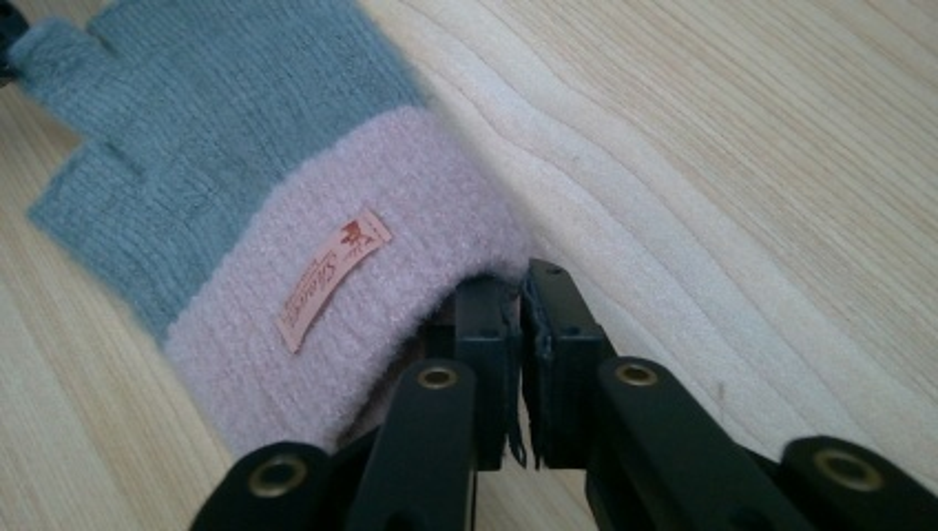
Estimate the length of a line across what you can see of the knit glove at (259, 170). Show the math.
Physical size ≈ 9.9 cm
Edges: (119, 293), (394, 53)
Apparent size = sqrt((394 - 119)^2 + (293 - 53)^2) = 365 px
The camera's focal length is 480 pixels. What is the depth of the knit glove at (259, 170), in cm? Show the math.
Depth = focal length * physical size / apparent size = 480 * 9.9 / 365 = 13.0 cm
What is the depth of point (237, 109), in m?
0.127
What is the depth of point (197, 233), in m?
0.115
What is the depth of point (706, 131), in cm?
14.6
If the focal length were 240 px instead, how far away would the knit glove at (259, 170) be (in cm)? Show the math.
Depth = focal length * physical size / apparent size = 240 * 9.9 / 365 = 6.5 cm
